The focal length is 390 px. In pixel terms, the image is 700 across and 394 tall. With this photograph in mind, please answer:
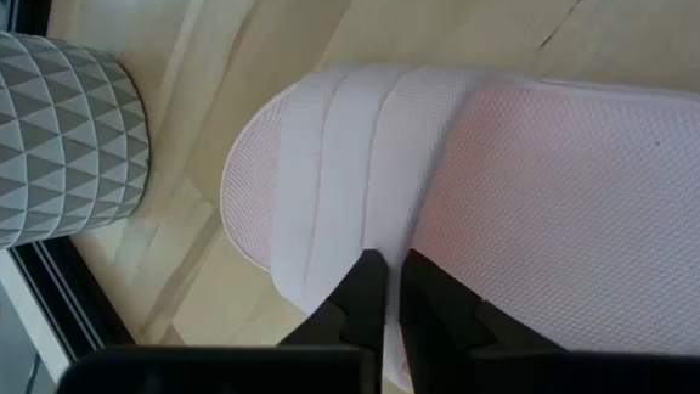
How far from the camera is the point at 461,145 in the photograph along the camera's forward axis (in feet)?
0.377

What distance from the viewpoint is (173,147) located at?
24.7 cm

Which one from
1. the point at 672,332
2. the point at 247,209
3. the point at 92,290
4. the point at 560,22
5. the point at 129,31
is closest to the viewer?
the point at 672,332

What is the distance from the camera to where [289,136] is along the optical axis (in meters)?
0.137

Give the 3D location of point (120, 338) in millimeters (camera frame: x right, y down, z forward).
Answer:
(-185, 114, 311)

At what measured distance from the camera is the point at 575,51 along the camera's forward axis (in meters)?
0.129

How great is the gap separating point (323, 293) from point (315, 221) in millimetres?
24

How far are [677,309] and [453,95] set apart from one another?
0.076 m

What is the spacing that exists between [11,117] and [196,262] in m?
0.124

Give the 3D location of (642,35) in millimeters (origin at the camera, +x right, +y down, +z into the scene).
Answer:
(89, -49, 120)

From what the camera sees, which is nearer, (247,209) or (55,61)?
(247,209)

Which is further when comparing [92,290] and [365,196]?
[92,290]

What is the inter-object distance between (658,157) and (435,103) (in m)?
0.056

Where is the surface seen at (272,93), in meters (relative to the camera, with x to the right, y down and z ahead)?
(-0.039, -0.052, 0.198)

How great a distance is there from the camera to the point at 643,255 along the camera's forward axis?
0.099 metres

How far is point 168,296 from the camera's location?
0.905ft

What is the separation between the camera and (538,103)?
109mm

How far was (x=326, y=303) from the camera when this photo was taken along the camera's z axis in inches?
2.81

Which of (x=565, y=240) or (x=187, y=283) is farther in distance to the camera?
(x=187, y=283)

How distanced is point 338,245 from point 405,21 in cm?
9.5

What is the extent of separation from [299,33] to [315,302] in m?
0.123

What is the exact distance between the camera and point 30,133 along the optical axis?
0.658 ft

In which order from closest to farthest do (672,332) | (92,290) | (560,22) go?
(672,332) < (560,22) < (92,290)
